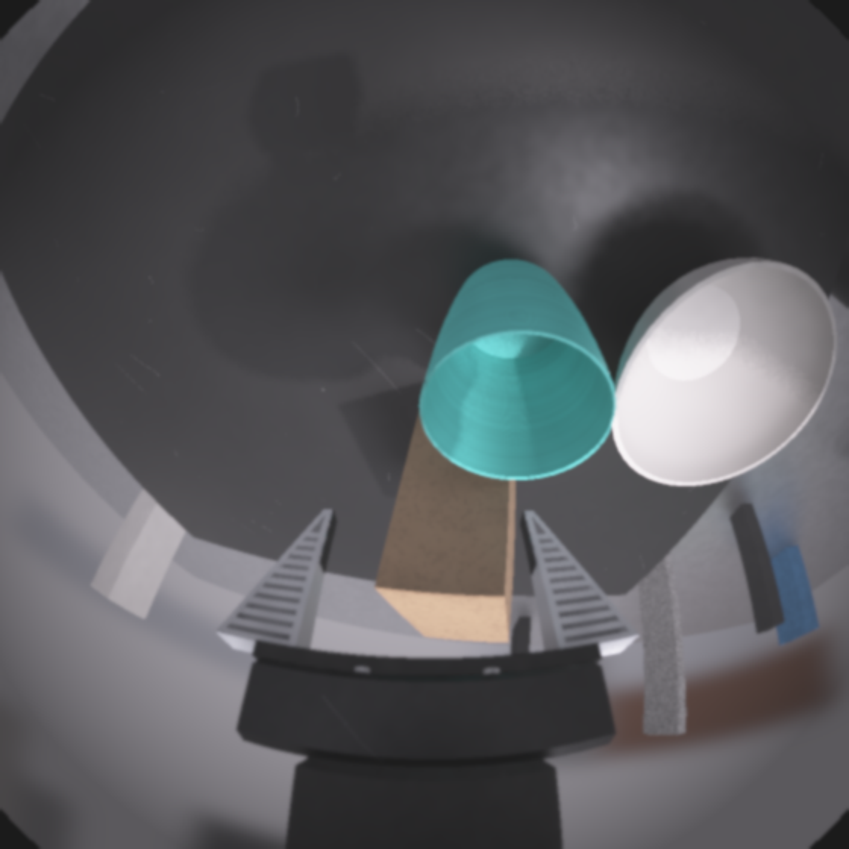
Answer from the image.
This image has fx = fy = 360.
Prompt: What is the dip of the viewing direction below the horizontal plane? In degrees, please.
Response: Around 44 deg.

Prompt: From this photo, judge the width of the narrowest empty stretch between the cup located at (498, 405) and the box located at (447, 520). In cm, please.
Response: Around 1 cm.

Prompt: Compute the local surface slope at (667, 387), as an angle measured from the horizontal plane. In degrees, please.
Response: Around 49 deg.

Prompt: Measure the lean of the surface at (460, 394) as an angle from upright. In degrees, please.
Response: Around 4 deg.

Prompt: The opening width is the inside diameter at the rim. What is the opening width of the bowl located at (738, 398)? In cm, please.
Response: Around 16 cm.

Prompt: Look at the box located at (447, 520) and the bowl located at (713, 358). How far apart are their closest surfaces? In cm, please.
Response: Around 6 cm.

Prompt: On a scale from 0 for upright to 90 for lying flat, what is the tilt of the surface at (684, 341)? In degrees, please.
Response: Around 90 deg.

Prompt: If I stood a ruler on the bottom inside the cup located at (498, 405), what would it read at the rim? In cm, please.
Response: Around 10 cm.

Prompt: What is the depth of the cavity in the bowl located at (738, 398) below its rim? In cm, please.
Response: Around 7 cm.

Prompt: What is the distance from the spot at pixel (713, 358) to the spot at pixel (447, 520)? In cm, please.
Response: Around 23 cm.

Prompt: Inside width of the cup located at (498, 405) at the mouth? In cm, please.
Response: Around 9 cm.

